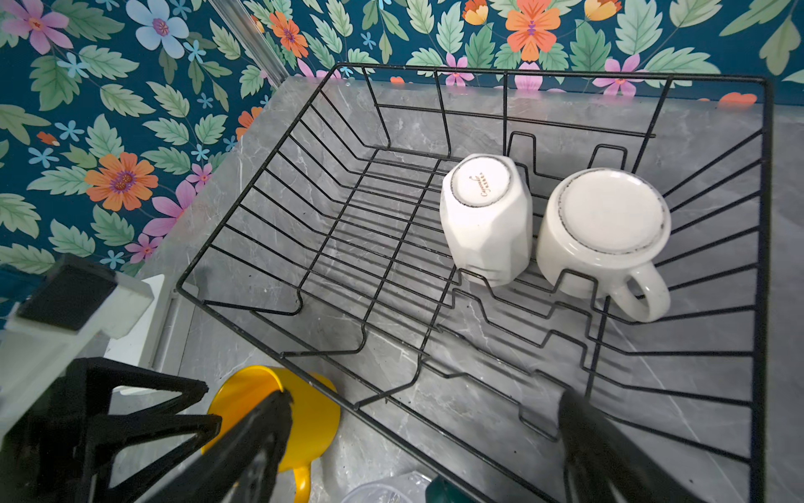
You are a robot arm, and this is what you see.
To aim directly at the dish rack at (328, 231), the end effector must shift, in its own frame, down.
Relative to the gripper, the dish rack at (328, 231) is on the left.
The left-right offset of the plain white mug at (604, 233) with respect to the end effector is 13cm to the right.
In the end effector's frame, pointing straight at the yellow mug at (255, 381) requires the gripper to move down.
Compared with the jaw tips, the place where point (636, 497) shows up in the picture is lower.
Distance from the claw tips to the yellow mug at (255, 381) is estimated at 24cm.
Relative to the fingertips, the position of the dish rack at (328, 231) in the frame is higher.
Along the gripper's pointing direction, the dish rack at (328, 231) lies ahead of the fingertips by 33cm.
